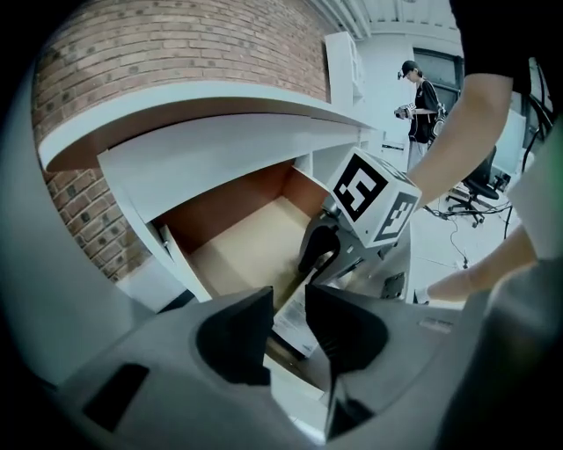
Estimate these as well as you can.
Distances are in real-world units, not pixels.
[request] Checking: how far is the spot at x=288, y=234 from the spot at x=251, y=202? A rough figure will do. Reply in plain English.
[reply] The distance of the spot at x=288, y=234 from the spot at x=251, y=202 is about 4 in.
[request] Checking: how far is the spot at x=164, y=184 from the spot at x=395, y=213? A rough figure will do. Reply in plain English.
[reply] The distance of the spot at x=164, y=184 from the spot at x=395, y=213 is about 9 in.
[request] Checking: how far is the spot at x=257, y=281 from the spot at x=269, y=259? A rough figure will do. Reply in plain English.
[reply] The distance of the spot at x=257, y=281 from the spot at x=269, y=259 is about 2 in.
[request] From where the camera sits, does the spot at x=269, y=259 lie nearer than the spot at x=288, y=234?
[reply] yep
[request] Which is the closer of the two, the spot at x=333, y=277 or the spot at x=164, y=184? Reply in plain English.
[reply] Of the spot at x=333, y=277 and the spot at x=164, y=184, the lower depth value goes to the spot at x=164, y=184.
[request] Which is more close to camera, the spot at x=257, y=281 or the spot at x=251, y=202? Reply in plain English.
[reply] Out of the spot at x=257, y=281 and the spot at x=251, y=202, closest to the camera is the spot at x=257, y=281.
